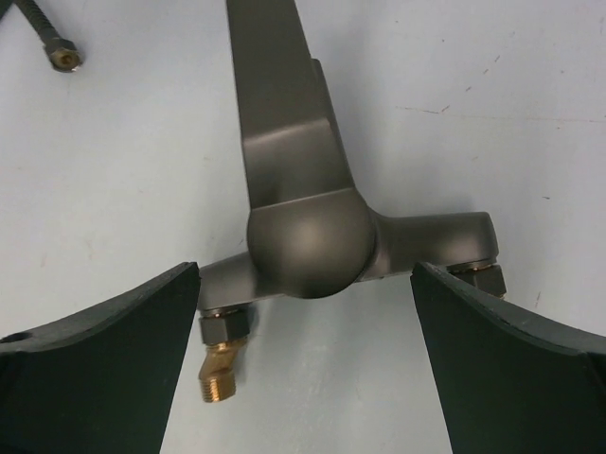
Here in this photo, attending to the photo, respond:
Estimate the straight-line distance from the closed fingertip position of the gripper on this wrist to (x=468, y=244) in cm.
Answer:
9.3

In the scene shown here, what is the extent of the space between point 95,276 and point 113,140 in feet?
0.339

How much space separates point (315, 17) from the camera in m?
0.264

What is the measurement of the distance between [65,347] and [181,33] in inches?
11.12

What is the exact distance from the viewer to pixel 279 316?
0.231m

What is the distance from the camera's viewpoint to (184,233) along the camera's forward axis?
0.255 m

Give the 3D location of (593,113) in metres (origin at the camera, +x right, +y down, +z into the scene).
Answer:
(0.169, -0.069, 0.216)

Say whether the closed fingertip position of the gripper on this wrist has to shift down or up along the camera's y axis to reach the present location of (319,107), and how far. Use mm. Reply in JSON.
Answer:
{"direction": "up", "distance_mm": 63}

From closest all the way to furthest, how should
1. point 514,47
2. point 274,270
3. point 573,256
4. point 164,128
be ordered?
point 274,270 → point 573,256 → point 514,47 → point 164,128

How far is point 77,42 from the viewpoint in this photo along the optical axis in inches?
12.03

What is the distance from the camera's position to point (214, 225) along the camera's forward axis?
251mm

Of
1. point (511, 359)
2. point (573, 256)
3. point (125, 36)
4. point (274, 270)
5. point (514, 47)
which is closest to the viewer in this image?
point (511, 359)

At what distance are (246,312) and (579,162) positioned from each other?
215mm

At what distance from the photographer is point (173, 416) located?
0.233 meters

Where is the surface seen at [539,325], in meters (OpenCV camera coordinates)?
(0.053, 0.022, 0.084)

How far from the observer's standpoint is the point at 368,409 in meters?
0.211

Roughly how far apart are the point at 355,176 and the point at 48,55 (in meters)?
0.259

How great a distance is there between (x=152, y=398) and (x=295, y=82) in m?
0.117

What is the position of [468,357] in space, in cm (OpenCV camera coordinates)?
(4.3, 3.4, 9.9)

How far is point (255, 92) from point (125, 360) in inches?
4.02

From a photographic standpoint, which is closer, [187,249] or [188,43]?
[187,249]

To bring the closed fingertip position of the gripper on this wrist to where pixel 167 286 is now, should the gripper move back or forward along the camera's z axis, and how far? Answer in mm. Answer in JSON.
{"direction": "back", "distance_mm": 31}

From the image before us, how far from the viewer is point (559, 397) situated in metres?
0.063

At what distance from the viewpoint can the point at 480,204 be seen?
21.9 cm

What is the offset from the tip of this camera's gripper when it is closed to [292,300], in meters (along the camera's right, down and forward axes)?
(-0.008, 0.027, 0.082)

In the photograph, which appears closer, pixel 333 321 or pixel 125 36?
pixel 333 321

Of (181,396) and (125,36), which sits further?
(125,36)
